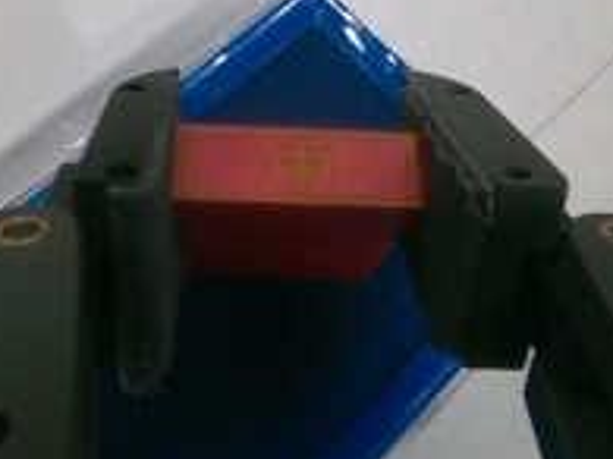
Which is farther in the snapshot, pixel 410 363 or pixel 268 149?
pixel 410 363

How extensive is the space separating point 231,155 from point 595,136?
0.117 metres

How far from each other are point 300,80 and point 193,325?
0.059m

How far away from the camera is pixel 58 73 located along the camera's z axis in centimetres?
15.7

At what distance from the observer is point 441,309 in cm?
9.5

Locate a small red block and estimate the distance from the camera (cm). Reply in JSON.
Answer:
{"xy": [293, 193], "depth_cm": 9.7}

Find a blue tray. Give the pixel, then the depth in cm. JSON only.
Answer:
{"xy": [315, 51], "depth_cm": 15.3}

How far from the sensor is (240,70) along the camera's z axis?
147 mm

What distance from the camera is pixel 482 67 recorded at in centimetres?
17.8

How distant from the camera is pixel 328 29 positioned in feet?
0.508

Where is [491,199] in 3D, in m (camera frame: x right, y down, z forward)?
(0.021, -0.004, 0.082)

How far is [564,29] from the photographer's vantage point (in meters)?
0.186

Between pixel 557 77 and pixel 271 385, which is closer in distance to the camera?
pixel 271 385

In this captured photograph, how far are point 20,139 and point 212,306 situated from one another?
61 millimetres

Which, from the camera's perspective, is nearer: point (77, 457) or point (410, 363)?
point (77, 457)

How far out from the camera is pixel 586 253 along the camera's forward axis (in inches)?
3.02

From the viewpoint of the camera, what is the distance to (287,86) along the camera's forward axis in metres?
0.150

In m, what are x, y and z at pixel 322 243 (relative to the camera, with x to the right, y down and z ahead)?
(0.002, 0.002, 0.111)
